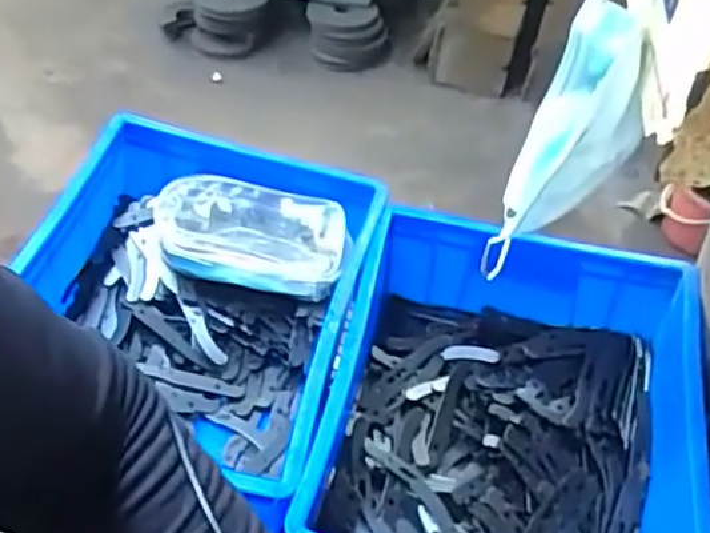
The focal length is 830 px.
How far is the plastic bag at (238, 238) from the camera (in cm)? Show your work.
Edges: (153, 214), (343, 253)
Actual span ≈ 20.0 cm
Span in the image = √((343 − 153)² + (253 − 214)²) = 194 px
Distance from the camera = focal length × actual span / span in the image = 830 × 20.0 / 194 = 85.6 cm
